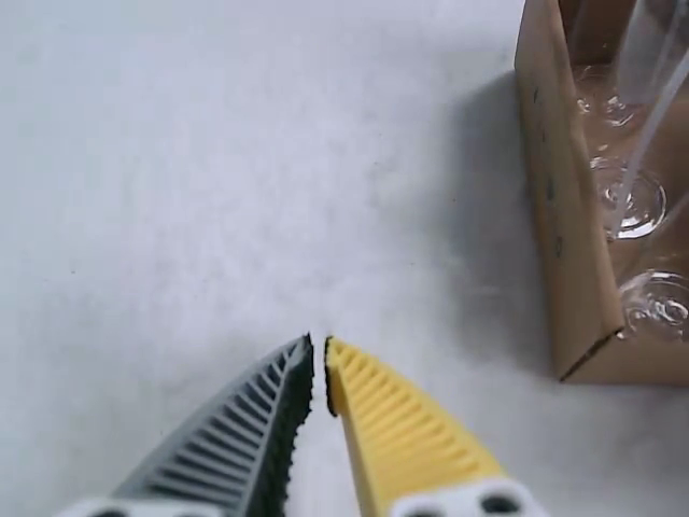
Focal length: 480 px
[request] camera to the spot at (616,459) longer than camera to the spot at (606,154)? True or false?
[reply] false
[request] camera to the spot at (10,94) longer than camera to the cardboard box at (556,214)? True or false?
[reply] true
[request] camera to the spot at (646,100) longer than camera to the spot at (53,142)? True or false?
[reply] false
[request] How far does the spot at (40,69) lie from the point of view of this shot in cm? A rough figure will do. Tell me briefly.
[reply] It's about 26 centimeters away.
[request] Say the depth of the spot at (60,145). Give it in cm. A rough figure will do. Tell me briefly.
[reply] Looks like 24 centimeters.
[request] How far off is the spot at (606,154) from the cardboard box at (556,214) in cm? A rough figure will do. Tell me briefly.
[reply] Close to 6 centimeters.
